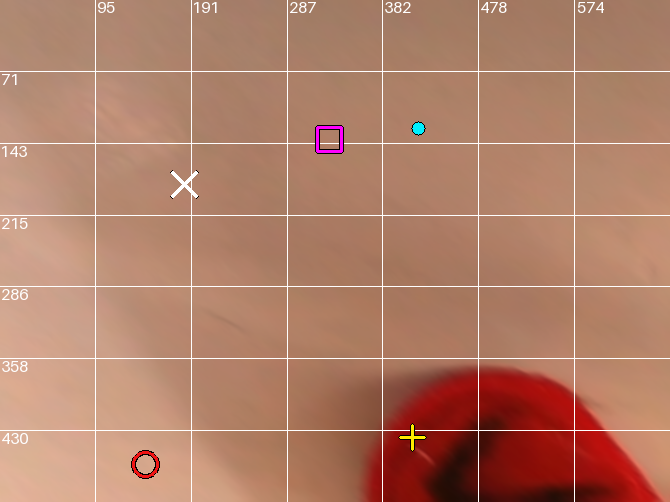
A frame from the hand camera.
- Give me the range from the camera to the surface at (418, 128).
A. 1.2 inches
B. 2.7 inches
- B
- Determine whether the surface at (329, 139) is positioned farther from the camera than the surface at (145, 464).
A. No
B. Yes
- A
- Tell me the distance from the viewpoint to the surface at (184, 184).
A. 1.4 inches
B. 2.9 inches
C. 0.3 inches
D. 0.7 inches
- B
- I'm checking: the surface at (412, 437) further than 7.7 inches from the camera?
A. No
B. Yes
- A
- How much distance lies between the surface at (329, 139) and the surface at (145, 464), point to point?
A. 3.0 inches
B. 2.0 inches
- B
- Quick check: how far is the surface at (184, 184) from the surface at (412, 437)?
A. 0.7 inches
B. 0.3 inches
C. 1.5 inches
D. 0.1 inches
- C
